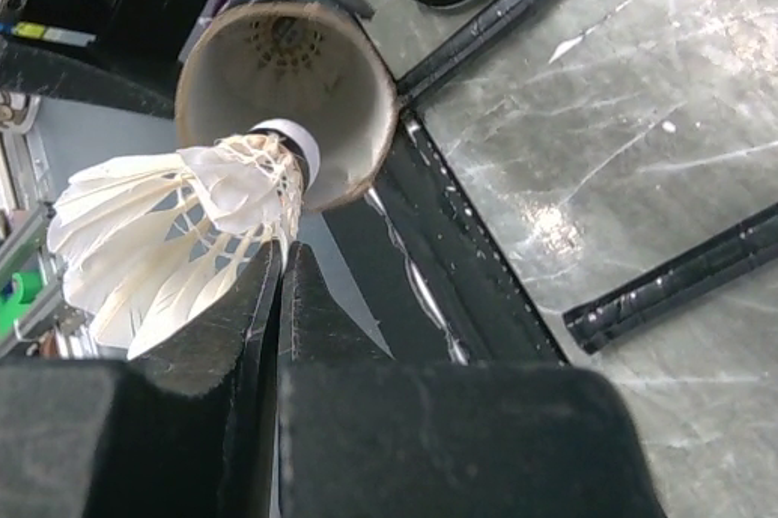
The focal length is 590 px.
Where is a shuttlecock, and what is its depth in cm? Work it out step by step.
Pixel: (154, 234)
Edges: (65, 297), (298, 126)
Size in pixels = sqrt((298 - 65)^2 + (297 - 126)^2) = 289 px
Actual size ≈ 7.9 cm
Depth = focal length * actual size / size in pixels = 590 * 7.9 / 289 = 16.1 cm
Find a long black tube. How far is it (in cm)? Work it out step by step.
Pixel: (745, 246)
Edges: (670, 261), (690, 301)
Size in pixels = sqrt((690 - 670)^2 + (301 - 261)^2) = 45 px
Actual size ≈ 2.6 cm
Depth = focal length * actual size / size in pixels = 590 * 2.6 / 45 = 34.1 cm
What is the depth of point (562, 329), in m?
0.393
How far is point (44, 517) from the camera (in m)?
0.029
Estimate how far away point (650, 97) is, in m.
0.375
